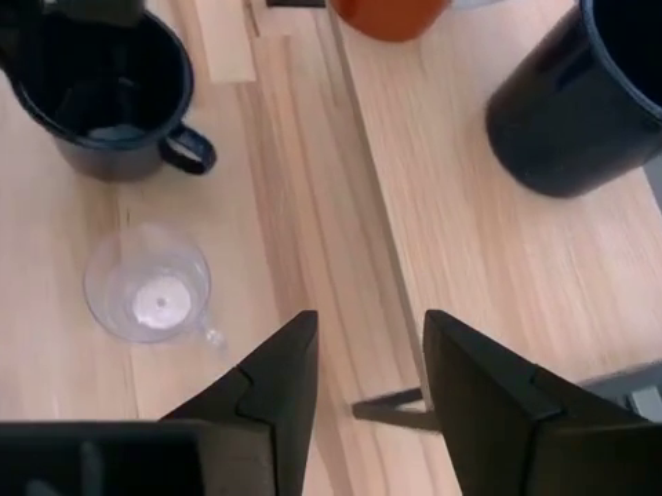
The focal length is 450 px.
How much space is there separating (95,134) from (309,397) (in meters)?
0.331

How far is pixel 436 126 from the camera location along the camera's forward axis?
0.275 meters

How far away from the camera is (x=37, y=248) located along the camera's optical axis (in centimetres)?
33.4

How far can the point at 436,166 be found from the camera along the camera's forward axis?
0.268 metres

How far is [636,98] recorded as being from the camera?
0.193 metres

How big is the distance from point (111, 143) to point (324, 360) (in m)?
0.223

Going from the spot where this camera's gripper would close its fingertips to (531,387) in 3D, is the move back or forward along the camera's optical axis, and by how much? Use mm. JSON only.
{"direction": "back", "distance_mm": 41}

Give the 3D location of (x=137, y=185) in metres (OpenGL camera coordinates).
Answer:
(-0.157, 0.051, -0.366)

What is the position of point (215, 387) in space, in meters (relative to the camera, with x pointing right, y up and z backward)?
(-0.017, -0.021, -0.068)

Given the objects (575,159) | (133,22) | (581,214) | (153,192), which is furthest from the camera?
(153,192)

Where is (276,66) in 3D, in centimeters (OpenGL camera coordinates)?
(-5.2, 17.5, -43.2)

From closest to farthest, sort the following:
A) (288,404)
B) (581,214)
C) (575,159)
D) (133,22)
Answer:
(288,404), (133,22), (575,159), (581,214)

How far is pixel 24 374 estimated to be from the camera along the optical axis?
311 millimetres

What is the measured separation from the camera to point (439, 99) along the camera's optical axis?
28.0cm

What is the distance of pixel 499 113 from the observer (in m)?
0.265

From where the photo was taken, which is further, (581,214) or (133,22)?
(581,214)

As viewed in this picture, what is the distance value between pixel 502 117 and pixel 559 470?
0.245 m

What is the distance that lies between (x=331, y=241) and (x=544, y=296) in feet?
0.626

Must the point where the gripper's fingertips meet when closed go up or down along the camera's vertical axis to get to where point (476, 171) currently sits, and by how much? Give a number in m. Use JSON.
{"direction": "up", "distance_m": 0.066}

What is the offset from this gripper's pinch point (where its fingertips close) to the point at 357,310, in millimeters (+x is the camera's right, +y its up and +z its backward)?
(11, -35, -278)

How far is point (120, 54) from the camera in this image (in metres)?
0.318

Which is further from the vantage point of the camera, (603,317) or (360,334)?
(360,334)

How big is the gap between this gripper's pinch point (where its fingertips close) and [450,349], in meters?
0.023

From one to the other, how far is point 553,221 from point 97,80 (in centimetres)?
32.9

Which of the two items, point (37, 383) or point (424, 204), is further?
point (37, 383)

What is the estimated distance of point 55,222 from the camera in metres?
0.343

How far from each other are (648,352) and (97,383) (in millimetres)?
363
